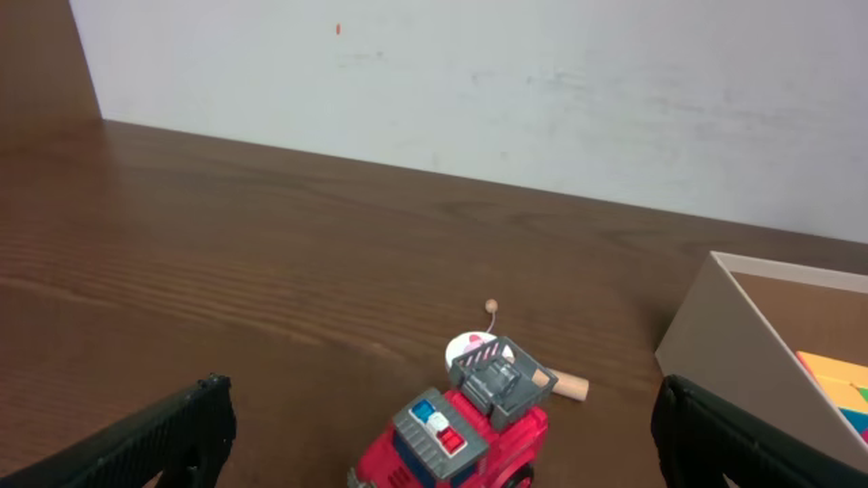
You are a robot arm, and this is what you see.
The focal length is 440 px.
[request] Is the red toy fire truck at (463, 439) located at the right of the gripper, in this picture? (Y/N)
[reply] Y
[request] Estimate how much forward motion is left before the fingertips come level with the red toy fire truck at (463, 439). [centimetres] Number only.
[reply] 6.7
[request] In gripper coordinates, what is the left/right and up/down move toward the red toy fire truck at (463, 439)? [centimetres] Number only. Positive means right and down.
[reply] 1.2, 9.2
